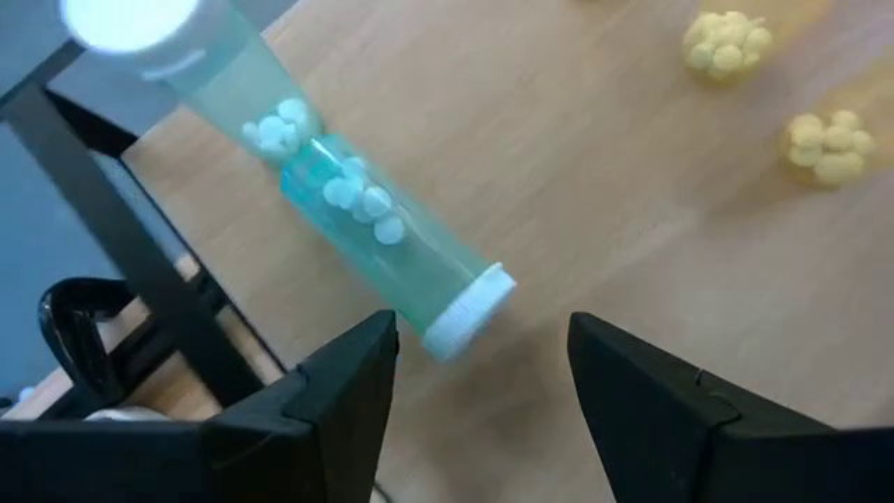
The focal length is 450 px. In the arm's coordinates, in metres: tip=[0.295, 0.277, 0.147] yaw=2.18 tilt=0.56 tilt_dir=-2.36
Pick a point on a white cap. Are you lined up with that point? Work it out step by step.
White cap: at (451, 333)
Where the gripper would land: (492, 335)
Gap right in the image ≈ -0.009 m
Gap up in the image ≈ 0.000 m
Image right, in the arm's axes = (cos(yaw), sin(yaw)) = (cos(2.18), sin(2.18)) = (-0.572, 0.820)
Image up, in the arm's axes = (-sin(yaw), cos(yaw)) = (-0.820, -0.572)
Move = gap right * image right + gap up * image up = -0.009 * (-0.572, 0.820) + 0.000 * (-0.820, -0.572) = (0.005, -0.007) m
Goal = tip + move = (0.295, 0.277) + (0.005, -0.007) = (0.300, 0.270) m
Length of the move = sqrt(0.005^2 + (-0.007)^2) = 0.009 m
Lined up (within 0.02 m)? 0.009 < 0.02, so yes
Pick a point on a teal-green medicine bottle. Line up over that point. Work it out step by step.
Teal-green medicine bottle: at (187, 42)
Where the gripper would land: (492, 335)
Gap right in the image ≈ -0.049 m
Gap up in the image ≈ 0.047 m
Image right, in the arm's axes = (cos(yaw), sin(yaw)) = (cos(2.18), sin(2.18)) = (-0.572, 0.820)
Image up, in the arm's axes = (-sin(yaw), cos(yaw)) = (-0.820, -0.572)
Move = gap right * image right + gap up * image up = -0.049 * (-0.572, 0.820) + 0.047 * (-0.820, -0.572) = (-0.011, -0.067) m
Goal = tip + move = (0.295, 0.277) + (-0.011, -0.067) = (0.284, 0.210) m
Length of the move = sqrt((-0.011)^2 + (-0.067)^2) = 0.068 m
Lined up before moving (within 0.02 m)? 0.068 >= 0.02, so no
